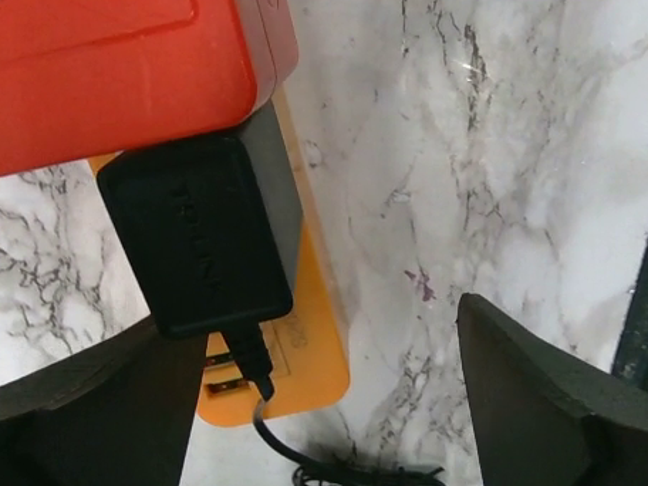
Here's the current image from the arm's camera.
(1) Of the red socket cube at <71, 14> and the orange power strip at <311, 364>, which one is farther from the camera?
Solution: orange power strip
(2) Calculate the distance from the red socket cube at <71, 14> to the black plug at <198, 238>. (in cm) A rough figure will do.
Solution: 4
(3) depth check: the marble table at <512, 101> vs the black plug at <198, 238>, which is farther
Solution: marble table
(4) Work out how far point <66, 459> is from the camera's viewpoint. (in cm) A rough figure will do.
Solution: 8
